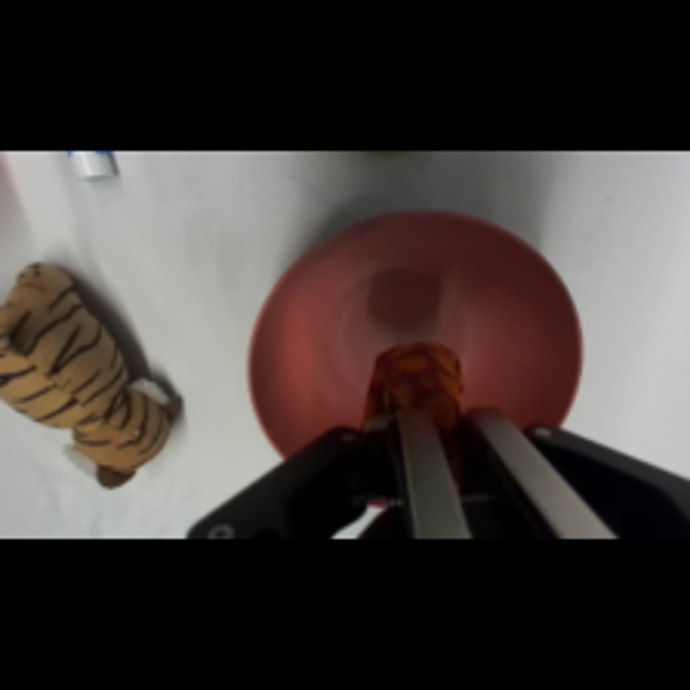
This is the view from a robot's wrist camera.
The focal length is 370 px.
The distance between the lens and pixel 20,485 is 30 cm.
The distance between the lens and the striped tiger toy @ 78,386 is 20 cm.
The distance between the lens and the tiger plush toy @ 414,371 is 14 cm.
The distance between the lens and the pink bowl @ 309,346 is 24 cm.
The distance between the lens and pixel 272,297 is 18 cm.
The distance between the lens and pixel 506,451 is 9 cm.
